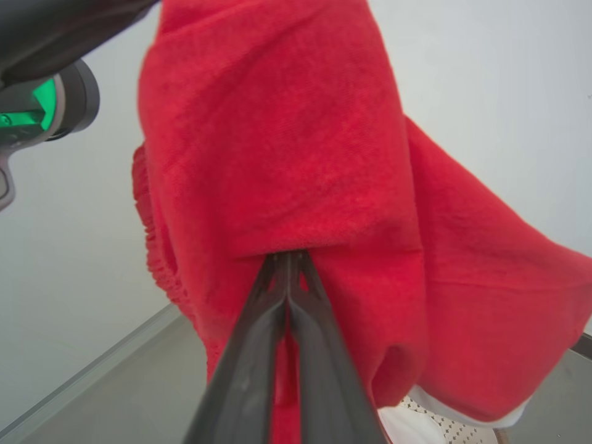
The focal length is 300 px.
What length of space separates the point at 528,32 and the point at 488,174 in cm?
20.5

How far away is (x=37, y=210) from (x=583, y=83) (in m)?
0.88

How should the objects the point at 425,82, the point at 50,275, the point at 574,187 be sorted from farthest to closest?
the point at 50,275, the point at 425,82, the point at 574,187

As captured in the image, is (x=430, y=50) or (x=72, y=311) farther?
(x=72, y=311)

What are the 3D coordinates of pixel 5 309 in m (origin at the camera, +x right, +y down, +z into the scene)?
(-0.573, 0.173, 0.575)

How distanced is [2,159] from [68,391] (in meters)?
0.84

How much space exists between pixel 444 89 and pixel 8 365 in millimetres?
998

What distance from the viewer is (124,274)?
2.362 ft

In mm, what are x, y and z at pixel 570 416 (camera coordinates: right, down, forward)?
(446, 315, 442)

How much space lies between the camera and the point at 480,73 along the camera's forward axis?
17.59 inches

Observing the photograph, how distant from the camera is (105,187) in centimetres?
64.1

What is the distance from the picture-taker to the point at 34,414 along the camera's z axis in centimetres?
65.2

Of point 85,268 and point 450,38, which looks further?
point 85,268

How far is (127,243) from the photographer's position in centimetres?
70.4

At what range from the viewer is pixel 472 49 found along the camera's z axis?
440mm

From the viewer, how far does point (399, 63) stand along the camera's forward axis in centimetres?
53.8

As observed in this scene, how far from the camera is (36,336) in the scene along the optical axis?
0.64 meters
